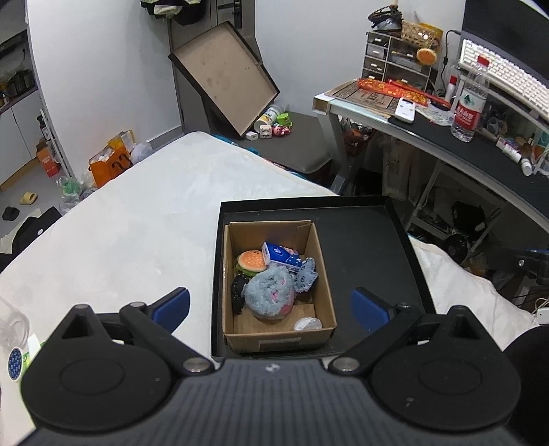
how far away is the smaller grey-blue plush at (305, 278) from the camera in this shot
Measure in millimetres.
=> Roughly 405 millimetres from the viewpoint.
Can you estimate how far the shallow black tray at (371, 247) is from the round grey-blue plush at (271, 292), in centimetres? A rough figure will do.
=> Estimated: 26 centimetres.
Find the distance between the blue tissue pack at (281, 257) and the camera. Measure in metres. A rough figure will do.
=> The blue tissue pack at (281, 257) sits about 0.44 metres away.
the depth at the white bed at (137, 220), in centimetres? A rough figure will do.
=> Roughly 58 centimetres from the viewpoint.
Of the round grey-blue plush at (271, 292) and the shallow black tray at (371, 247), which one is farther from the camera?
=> I'd go with the shallow black tray.
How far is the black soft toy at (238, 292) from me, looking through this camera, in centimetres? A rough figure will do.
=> Depth: 40 centimetres.
